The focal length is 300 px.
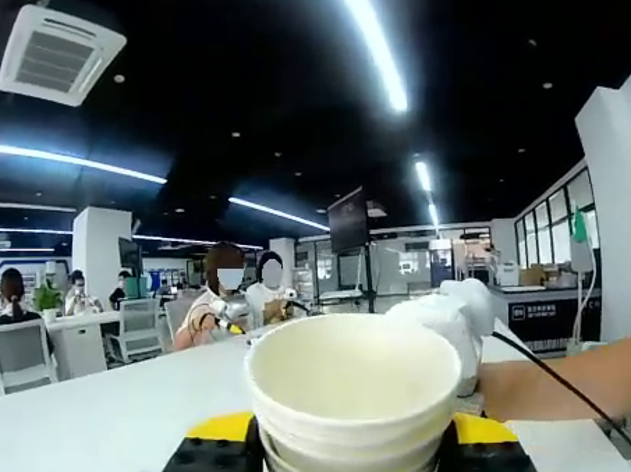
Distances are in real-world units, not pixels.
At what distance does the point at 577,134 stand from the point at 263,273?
4.084 metres

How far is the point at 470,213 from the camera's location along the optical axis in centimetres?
556.3

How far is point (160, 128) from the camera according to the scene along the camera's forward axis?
275.9 cm

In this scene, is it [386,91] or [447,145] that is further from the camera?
[447,145]

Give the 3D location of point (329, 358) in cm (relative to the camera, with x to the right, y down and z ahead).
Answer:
(0.5, 5.1, 11.5)

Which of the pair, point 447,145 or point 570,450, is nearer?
point 570,450

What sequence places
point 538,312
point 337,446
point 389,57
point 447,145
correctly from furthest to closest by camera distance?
point 447,145, point 538,312, point 389,57, point 337,446

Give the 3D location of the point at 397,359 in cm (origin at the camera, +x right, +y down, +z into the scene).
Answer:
(3.3, 5.0, 10.8)

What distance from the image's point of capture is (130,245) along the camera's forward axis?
3.139m

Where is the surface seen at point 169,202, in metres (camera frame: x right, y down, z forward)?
(-2.716, -0.700, 4.970)

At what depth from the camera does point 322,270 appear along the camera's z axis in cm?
597.4

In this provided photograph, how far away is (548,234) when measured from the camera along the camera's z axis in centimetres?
466.0

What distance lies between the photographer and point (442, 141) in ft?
11.217

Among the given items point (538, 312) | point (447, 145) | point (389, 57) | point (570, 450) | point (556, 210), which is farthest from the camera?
point (556, 210)

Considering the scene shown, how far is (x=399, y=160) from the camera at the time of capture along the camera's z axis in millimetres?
4061

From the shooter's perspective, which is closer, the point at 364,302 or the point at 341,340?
the point at 341,340

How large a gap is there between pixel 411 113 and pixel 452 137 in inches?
30.40

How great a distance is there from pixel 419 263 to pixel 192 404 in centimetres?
548.5

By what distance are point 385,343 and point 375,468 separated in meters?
0.055

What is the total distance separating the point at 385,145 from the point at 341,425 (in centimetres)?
387.0

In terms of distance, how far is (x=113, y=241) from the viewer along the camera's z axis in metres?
4.681

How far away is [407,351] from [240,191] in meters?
5.067

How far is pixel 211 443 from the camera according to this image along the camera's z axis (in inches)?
3.00
